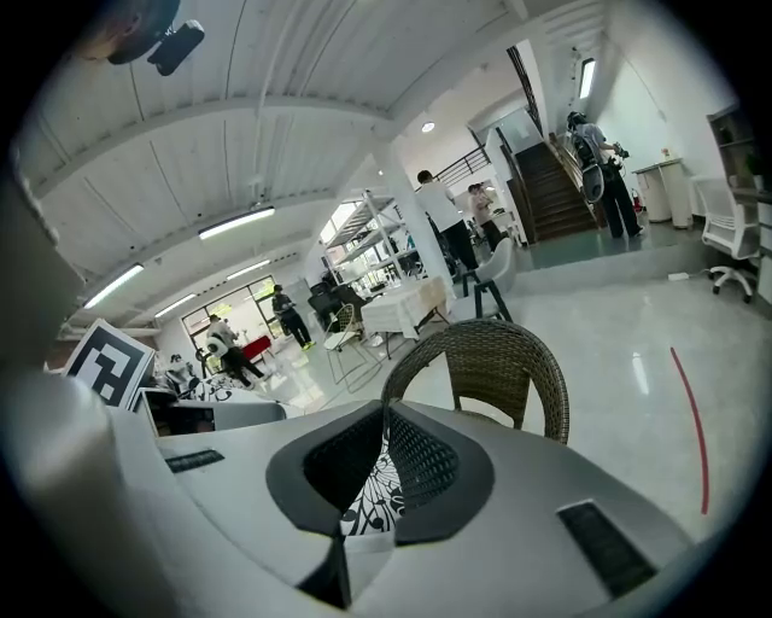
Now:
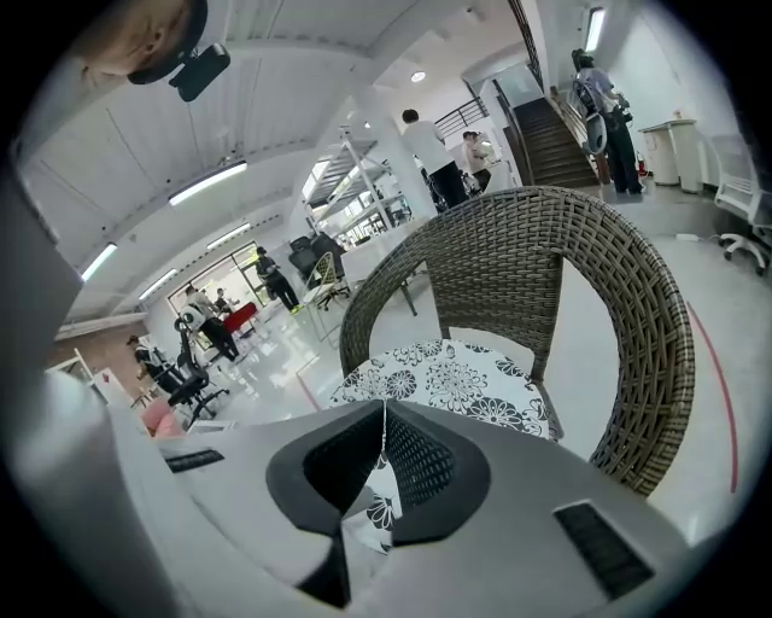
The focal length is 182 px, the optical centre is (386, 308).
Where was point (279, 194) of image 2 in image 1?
[299, 235]
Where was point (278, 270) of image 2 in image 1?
[293, 308]
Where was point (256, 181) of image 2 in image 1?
[280, 223]
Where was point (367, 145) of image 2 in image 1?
[384, 201]
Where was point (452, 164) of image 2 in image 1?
[461, 223]
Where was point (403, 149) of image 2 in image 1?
[417, 206]
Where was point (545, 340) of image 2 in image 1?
[520, 414]
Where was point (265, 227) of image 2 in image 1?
[283, 263]
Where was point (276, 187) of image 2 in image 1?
[297, 229]
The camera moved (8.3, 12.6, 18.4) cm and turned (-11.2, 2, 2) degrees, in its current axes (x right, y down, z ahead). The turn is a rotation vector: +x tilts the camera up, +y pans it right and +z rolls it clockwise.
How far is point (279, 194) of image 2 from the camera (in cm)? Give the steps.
In image 1: (299, 235)
Lens distortion: too large to triangulate
Depth by eye ≈ 361.5 cm
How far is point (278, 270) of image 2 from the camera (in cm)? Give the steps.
In image 1: (293, 308)
Lens distortion: too large to triangulate
Depth by eye ≈ 348.6 cm
